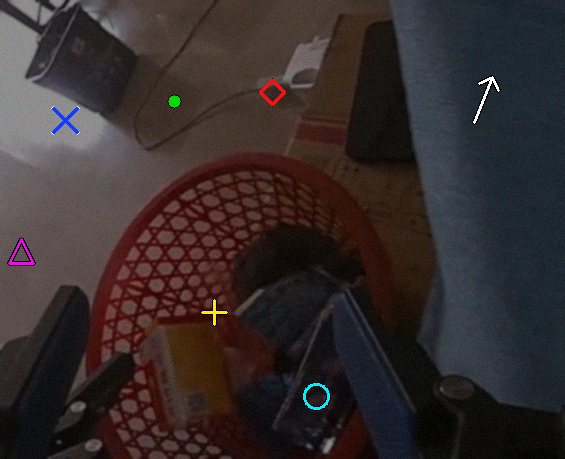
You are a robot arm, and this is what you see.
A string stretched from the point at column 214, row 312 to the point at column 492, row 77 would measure 27.4 centimetres.
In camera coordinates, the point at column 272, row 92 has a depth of 106.4 centimetres.
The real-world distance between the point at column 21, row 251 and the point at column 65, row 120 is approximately 54.6 centimetres.
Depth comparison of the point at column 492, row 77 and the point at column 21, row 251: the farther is the point at column 21, row 251.
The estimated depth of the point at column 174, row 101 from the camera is 129.8 centimetres.
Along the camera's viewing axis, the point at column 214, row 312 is 37.2 centimetres out.
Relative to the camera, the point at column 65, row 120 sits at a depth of 168.8 centimetres.
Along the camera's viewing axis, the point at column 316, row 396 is 25.3 centimetres out.
